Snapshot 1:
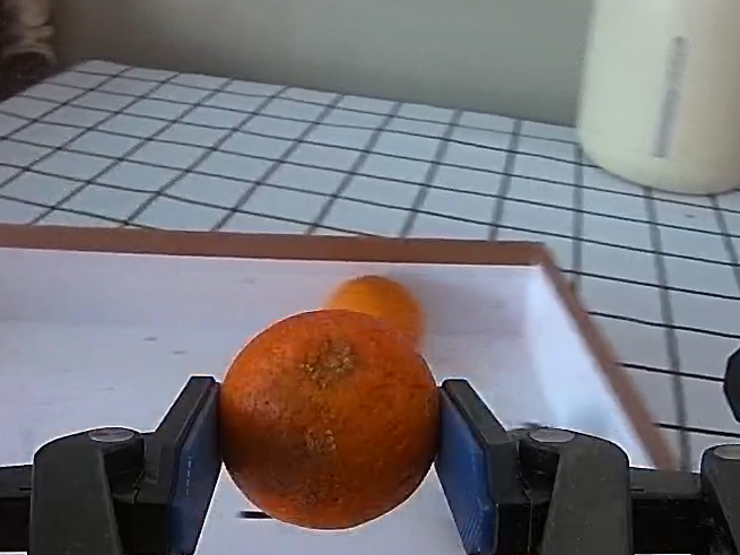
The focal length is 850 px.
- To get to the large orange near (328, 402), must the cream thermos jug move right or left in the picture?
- left
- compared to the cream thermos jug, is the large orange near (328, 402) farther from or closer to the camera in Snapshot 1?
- closer
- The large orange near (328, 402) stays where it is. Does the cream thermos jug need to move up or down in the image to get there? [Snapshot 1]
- down
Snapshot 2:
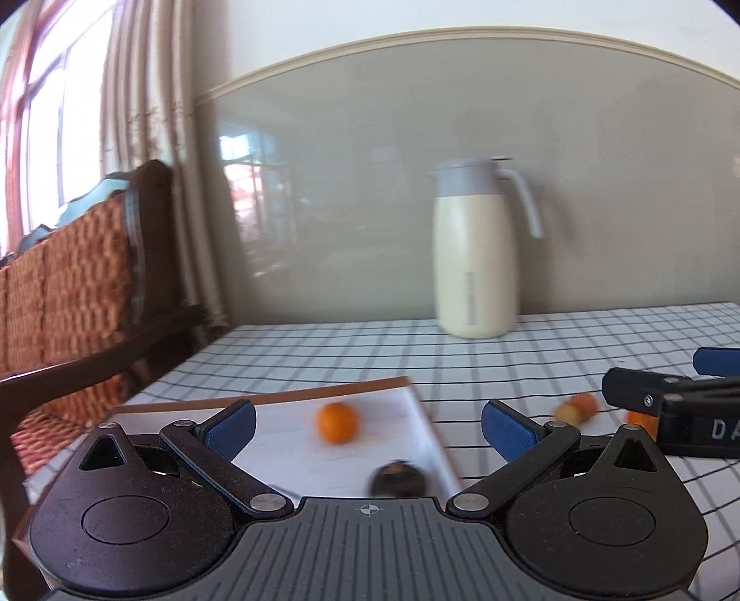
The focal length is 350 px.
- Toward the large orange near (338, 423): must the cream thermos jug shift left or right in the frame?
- left
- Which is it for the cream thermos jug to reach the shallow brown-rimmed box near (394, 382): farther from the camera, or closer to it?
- closer
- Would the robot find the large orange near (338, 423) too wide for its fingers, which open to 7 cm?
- nope
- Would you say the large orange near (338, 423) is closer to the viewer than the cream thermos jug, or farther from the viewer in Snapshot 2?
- closer
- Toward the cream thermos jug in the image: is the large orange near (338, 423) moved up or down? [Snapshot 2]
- up
